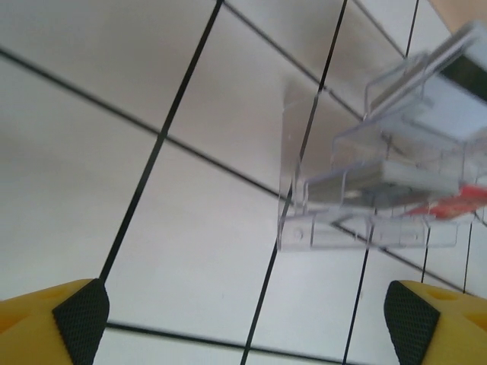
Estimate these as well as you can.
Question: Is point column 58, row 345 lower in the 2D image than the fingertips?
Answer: Yes

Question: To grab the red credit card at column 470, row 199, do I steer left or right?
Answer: Right

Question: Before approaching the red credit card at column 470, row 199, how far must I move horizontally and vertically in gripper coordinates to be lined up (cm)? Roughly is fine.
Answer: 18cm right; 4cm down

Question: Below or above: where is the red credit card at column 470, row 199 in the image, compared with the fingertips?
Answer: Above

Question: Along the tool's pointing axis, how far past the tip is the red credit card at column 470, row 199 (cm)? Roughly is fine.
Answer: 13cm

